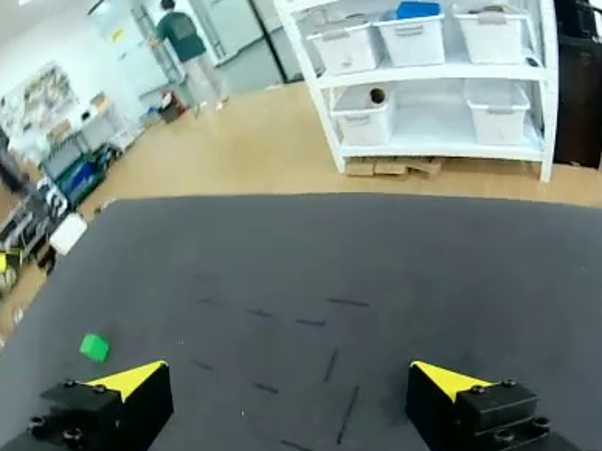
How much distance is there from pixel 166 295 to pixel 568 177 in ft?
5.69

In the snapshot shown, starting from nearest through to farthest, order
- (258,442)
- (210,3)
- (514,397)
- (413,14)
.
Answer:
(514,397), (258,442), (413,14), (210,3)

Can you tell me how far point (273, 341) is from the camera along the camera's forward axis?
34.1 cm

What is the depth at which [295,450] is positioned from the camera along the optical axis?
243mm

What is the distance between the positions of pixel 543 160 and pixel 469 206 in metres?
1.25

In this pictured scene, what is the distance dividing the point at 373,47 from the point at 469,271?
4.150 ft

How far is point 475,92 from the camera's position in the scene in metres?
1.33

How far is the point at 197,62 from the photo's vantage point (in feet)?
10.95

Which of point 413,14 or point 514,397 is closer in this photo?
point 514,397

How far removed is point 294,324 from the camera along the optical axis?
0.35 m

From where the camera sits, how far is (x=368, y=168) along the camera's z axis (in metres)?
1.70

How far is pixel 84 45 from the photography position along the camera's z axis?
335.2cm

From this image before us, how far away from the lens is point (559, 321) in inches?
9.41

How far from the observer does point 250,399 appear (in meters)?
0.30

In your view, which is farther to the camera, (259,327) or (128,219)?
(128,219)

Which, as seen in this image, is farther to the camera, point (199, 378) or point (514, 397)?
point (199, 378)

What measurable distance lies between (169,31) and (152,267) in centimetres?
365.1

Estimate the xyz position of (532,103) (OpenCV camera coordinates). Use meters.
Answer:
(1.141, -0.638, 1.250)

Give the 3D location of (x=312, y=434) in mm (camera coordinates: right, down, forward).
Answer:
(11, 187, 251)

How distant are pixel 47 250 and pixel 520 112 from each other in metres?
3.61

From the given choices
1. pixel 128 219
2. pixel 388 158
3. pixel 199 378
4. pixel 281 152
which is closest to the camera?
pixel 199 378

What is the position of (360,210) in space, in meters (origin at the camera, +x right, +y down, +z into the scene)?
(0.082, -0.022, 0.450)

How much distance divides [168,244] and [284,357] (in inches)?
13.18
